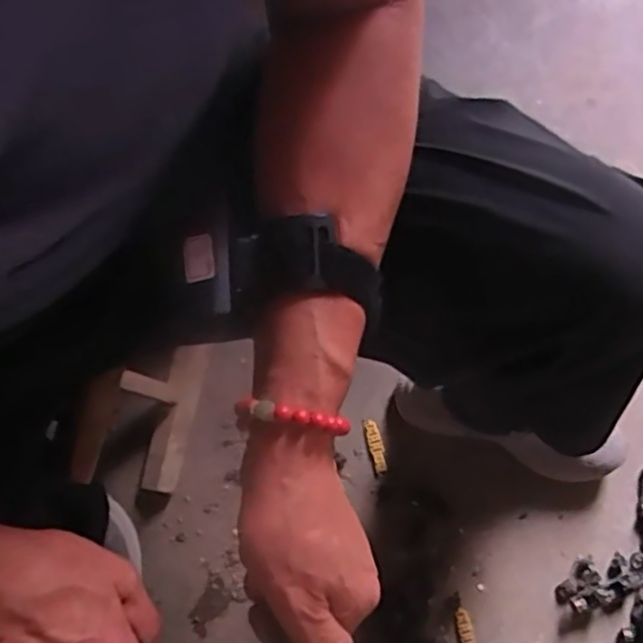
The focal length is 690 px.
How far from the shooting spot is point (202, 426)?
0.778 meters

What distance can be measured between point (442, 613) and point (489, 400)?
0.250m

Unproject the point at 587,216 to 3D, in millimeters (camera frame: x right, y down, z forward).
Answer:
(128, -50, 328)

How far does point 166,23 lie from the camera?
287 millimetres

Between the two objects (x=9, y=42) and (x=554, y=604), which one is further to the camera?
(x=554, y=604)

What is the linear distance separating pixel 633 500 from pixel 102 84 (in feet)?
2.315

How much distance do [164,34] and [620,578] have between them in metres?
0.713

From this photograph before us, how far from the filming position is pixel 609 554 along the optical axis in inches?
29.07

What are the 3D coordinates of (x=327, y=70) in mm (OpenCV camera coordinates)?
(3, -115, 323)

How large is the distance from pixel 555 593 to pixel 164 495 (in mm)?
445

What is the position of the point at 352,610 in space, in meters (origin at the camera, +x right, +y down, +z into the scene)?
(0.014, 0.132, 0.304)

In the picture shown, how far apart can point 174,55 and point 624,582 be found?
0.707 meters

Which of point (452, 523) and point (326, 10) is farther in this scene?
point (452, 523)

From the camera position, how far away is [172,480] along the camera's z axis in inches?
29.22

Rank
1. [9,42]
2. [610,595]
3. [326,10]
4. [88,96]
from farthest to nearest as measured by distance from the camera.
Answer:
[610,595], [326,10], [88,96], [9,42]

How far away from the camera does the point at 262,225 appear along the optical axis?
33.6 centimetres

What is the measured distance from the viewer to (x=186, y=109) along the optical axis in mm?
319

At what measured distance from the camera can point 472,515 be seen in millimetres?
758

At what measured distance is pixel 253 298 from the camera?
33.7 centimetres

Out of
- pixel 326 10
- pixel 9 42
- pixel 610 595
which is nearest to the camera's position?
pixel 9 42

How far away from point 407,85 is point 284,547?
0.220 meters

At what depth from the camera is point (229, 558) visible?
2.439 ft

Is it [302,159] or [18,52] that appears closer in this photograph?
[18,52]
